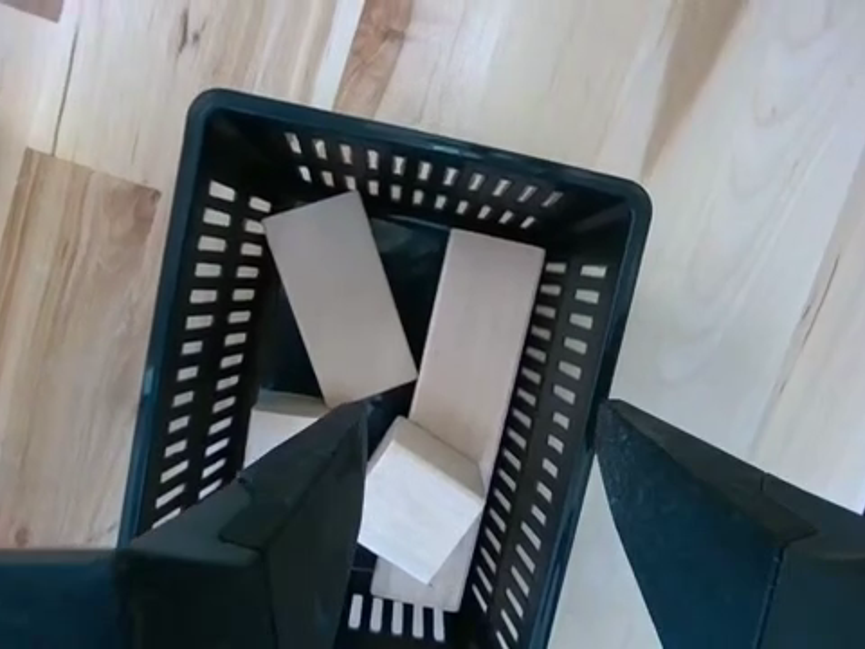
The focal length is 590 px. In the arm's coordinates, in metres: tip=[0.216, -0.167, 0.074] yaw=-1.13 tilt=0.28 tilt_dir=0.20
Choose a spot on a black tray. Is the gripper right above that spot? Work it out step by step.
Black tray: pixel (595, 271)
Where the gripper would land: (453, 371)
Gap right in the image ≈ 0.036 m
Gap up in the image ≈ 0.031 m
Image right, in the arm's axes = (cos(yaw), sin(yaw)) = (cos(-1.13), sin(-1.13)) = (0.427, -0.904)
Image up, in the arm's axes = (-sin(yaw), cos(yaw)) = (0.904, 0.427)
Move = gap right × image right + gap up × image up = 0.036 × (0.427, -0.904) + 0.031 × (0.904, 0.427) = (0.043, -0.019) m
Target = tip + move = (0.216, -0.167) + (0.043, -0.019) = (0.259, -0.186) m
Length of the move = √(0.043² + (-0.019)²) = 0.047 m
Lined up (within 0.02 m)? 0.047 ≥ 0.02, so no
